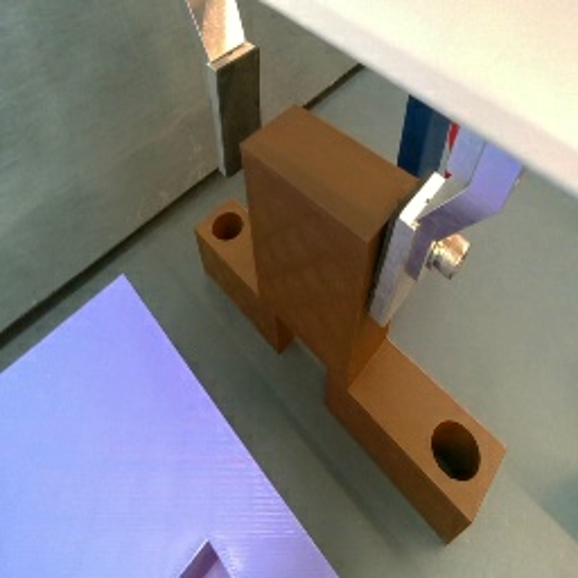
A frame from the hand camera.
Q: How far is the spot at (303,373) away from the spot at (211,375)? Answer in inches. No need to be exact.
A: approx 2 inches
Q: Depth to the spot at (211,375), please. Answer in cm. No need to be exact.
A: It's 20 centimetres away.
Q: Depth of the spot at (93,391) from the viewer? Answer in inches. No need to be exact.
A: 5 inches from the camera.
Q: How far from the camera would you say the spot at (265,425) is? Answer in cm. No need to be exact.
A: Maybe 19 centimetres.
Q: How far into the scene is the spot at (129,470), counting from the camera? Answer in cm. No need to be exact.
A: I'd say 12 centimetres.
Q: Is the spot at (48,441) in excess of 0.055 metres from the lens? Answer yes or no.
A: Yes
